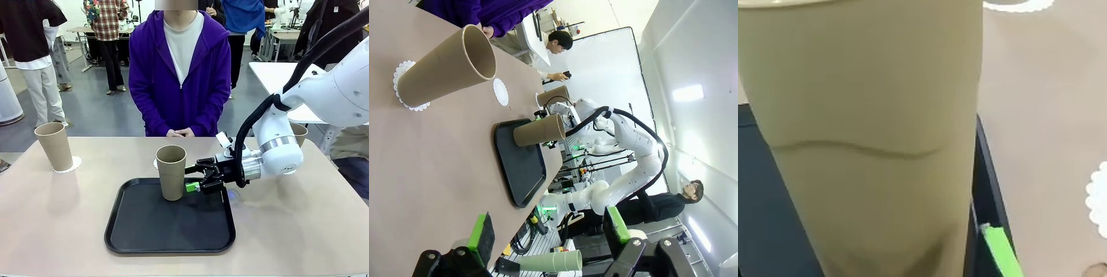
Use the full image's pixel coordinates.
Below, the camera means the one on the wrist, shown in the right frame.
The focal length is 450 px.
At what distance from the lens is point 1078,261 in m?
0.218

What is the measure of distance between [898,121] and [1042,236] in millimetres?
150

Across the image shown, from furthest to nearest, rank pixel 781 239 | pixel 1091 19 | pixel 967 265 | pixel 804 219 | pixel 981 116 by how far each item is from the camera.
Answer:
1. pixel 1091 19
2. pixel 981 116
3. pixel 781 239
4. pixel 967 265
5. pixel 804 219

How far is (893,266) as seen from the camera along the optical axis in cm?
15.9

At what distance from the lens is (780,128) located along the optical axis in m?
0.122

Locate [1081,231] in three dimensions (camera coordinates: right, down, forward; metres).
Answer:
(0.089, 0.051, 0.234)

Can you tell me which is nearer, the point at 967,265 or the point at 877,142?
the point at 877,142

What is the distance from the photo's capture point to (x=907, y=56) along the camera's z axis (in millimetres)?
106

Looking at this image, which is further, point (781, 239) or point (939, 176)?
point (781, 239)

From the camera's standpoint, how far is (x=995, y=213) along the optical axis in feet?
0.783

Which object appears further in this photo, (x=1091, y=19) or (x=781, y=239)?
(x=1091, y=19)

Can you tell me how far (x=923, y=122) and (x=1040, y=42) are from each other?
0.342 m

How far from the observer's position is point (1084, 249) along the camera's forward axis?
224 mm

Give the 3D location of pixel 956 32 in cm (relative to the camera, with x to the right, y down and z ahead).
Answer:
(0.9, -2.7, 11.3)

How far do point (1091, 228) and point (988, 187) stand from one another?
0.211ft

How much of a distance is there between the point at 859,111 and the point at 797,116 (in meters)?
0.017

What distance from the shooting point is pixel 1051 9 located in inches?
19.79

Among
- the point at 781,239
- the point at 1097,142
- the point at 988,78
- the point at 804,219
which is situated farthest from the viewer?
the point at 988,78

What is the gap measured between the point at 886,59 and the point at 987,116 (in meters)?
0.237

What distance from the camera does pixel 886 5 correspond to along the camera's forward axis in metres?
0.097

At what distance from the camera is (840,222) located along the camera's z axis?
0.469ft

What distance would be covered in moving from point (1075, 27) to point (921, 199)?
38.0 centimetres

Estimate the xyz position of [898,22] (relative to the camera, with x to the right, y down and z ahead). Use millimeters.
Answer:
(-5, -27, 100)
